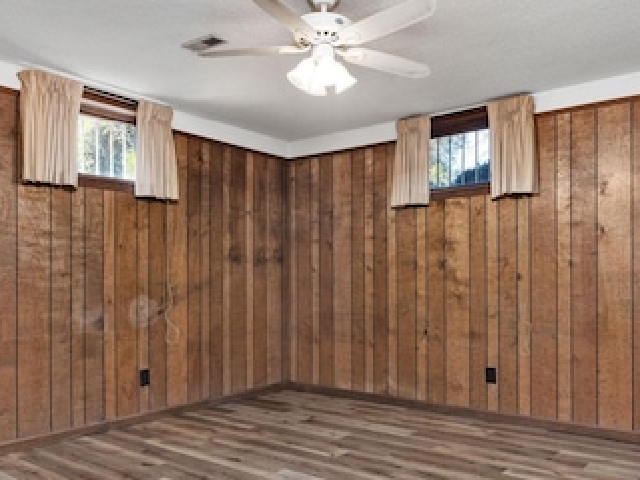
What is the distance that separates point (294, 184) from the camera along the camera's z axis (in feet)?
19.9

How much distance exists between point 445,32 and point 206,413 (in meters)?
3.53

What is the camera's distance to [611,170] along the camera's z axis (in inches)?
166

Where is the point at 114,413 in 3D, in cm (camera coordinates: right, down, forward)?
(-163, 138, 435)

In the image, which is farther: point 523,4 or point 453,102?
point 453,102

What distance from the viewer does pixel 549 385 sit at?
170 inches

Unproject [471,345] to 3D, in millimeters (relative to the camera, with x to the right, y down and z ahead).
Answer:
(1270, 901, 4700)

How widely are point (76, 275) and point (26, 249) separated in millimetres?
408

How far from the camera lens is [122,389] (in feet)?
14.5

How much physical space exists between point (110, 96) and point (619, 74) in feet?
12.4

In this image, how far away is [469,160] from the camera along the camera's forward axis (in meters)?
4.90

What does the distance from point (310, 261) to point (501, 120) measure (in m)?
2.31

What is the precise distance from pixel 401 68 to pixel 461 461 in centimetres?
243

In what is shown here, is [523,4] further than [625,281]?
No

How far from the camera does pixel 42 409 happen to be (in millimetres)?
3904

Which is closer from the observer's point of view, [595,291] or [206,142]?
[595,291]

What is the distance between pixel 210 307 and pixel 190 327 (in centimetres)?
29

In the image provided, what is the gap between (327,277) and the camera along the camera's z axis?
5.69 m

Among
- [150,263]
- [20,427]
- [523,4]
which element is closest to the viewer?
[523,4]

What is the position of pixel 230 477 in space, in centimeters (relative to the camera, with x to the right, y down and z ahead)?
(-53, 141, 324)

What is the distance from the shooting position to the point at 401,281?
5182 millimetres

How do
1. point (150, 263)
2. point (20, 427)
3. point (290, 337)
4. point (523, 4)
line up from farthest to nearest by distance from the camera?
point (290, 337)
point (150, 263)
point (20, 427)
point (523, 4)

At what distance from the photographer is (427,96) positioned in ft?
15.2
